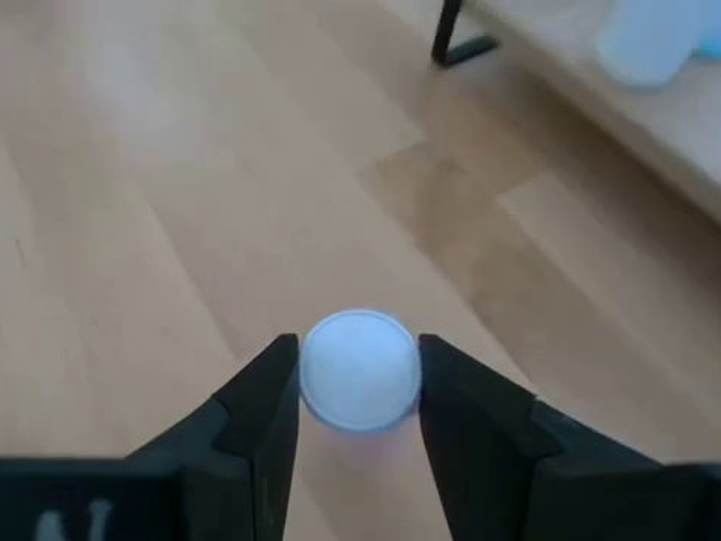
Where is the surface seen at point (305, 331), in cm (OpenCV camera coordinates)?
(-2.3, 2.5, 19.8)

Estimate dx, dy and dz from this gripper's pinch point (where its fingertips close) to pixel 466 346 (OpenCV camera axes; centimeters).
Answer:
(4.2, 1.3, 9.2)

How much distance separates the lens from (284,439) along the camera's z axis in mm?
76

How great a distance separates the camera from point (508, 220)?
23.6 centimetres

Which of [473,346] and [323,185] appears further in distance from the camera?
[323,185]

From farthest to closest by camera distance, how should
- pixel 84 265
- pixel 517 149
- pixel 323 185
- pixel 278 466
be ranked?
pixel 517 149, pixel 323 185, pixel 84 265, pixel 278 466

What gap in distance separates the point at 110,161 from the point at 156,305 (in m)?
0.086

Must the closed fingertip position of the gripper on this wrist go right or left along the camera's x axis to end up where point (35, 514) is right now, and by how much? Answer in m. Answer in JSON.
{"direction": "left", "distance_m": 0.024}

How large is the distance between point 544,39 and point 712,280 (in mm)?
131

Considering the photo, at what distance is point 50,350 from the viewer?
18.2cm

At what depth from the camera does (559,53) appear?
22.8cm

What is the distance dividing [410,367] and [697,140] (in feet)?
0.582

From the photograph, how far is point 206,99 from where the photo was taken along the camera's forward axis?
0.845 ft

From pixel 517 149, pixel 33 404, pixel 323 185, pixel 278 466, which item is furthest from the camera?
pixel 517 149

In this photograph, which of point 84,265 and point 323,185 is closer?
point 84,265

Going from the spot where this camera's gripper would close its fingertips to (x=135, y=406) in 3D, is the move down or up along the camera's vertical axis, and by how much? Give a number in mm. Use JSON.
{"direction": "down", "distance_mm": 33}

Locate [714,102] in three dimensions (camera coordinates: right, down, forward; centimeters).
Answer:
(14.8, -7.0, 21.7)

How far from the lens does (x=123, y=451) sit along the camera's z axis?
168 millimetres

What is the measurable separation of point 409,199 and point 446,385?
15.7 centimetres

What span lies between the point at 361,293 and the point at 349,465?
0.226 feet

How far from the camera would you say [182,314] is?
0.642ft

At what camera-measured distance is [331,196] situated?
0.764 ft

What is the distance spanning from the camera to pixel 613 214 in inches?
9.56

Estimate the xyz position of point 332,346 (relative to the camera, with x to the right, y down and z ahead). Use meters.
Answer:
(-0.006, 0.016, 0.101)

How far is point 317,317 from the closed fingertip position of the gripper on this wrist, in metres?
0.093

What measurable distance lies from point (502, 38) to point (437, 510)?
214mm

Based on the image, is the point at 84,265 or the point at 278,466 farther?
the point at 84,265
